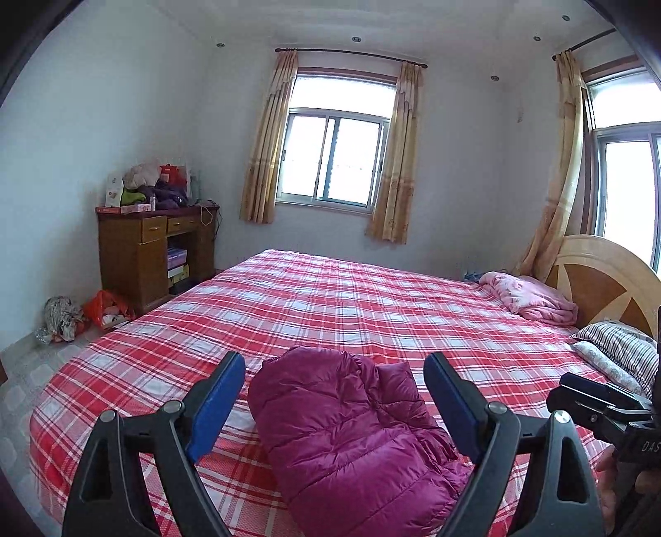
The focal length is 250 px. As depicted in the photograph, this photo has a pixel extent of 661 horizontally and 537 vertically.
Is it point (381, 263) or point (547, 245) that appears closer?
point (547, 245)

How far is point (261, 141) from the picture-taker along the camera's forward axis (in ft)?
6.675

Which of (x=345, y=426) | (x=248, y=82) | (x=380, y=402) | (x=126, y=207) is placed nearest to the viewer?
(x=345, y=426)

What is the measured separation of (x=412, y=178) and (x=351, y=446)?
2252 mm

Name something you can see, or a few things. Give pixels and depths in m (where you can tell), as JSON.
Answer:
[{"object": "striped pillow", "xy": [619, 347]}, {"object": "crumpled pink floral quilt", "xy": [533, 297], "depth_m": 0.995}, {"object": "curved wooden headboard", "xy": [603, 276]}]

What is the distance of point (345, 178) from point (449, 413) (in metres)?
2.445

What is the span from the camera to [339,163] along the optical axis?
2252mm

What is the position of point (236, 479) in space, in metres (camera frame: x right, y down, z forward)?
(-0.115, 0.234, 0.219)

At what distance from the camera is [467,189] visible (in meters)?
2.092

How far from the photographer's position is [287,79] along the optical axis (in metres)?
1.839

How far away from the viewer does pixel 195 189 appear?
2228 millimetres

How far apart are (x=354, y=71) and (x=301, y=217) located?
65.00 inches

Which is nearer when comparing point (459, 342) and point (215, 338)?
point (215, 338)

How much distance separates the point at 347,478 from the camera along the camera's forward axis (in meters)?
0.144

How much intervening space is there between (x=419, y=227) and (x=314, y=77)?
1893 millimetres

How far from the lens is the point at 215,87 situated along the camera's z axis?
1.931m

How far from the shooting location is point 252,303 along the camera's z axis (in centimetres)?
73.8

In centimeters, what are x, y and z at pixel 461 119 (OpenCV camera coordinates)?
(127.7, -162.4, 189.6)
